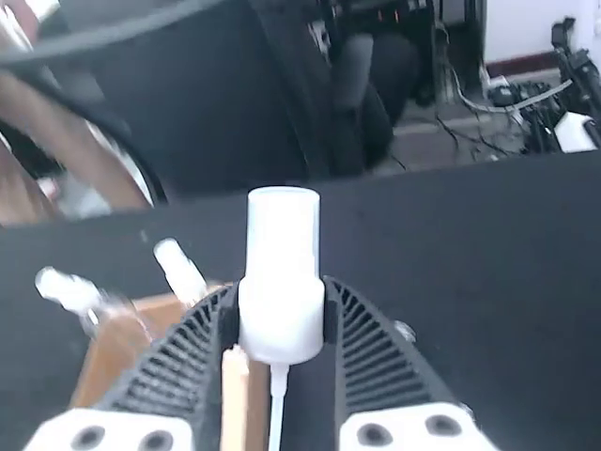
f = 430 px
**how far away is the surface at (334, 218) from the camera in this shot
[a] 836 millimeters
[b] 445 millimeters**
b

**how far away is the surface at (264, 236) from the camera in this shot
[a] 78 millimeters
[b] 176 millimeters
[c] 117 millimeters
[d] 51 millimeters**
c

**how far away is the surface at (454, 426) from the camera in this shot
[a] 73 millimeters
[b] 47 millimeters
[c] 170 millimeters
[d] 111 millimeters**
a

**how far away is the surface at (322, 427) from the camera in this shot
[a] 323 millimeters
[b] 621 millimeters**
a

